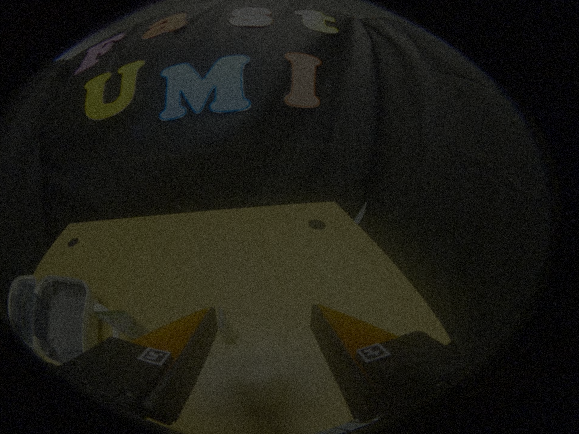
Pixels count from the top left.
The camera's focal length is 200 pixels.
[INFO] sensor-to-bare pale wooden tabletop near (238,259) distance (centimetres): 40.7
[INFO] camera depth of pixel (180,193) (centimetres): 67.9
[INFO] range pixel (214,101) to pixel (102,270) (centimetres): 72.9
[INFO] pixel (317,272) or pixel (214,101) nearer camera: pixel (317,272)
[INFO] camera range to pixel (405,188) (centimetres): 65.5
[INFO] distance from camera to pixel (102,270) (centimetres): 28.8
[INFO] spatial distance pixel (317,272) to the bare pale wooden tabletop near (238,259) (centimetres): 17.5
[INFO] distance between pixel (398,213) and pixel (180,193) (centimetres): 87.7
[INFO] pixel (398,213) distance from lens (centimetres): 68.9
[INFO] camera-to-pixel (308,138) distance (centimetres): 73.7
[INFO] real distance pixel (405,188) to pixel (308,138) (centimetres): 45.0
